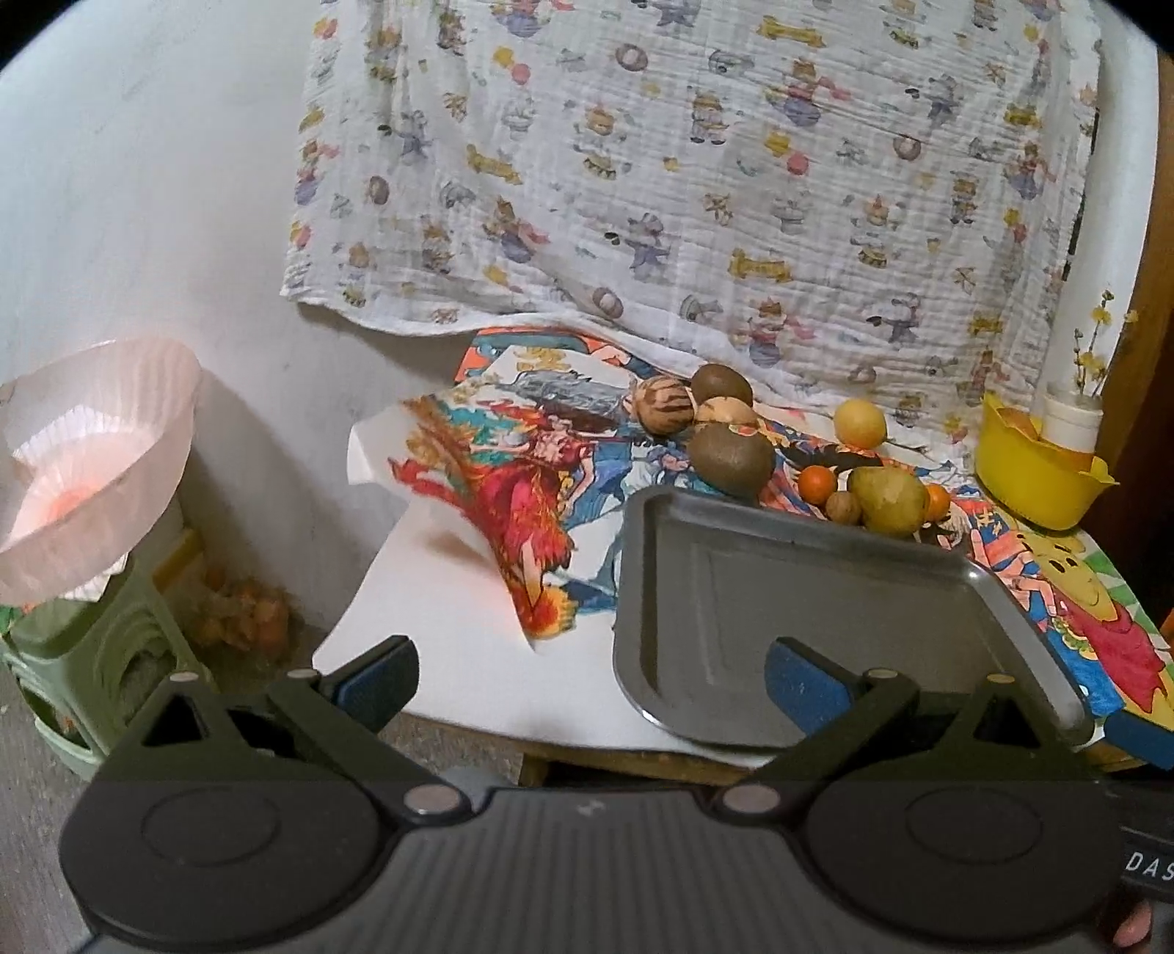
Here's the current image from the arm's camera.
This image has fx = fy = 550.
sensor-to-striped tan fruit distance (m) ... 0.44
the yellow bowl depth from viewpoint (m) ... 0.46
the striped tan fruit est. width (m) ... 0.05
